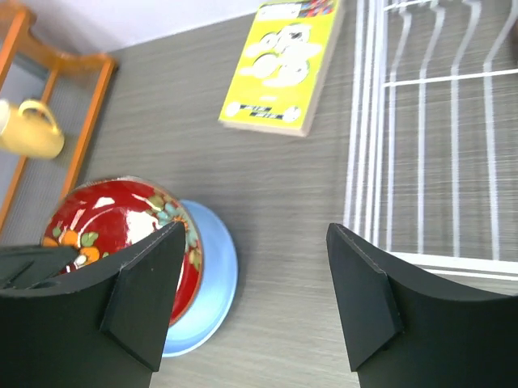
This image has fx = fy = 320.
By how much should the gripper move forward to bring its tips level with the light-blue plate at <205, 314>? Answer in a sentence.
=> The forward offset of the light-blue plate at <205, 314> from the gripper's fingertips along the gripper's pointing direction is 0.050 m.
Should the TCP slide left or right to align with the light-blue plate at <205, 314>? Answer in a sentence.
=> Aligning the TCP with the light-blue plate at <205, 314> requires a shift to the left.
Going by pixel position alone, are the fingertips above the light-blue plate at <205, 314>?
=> Yes.
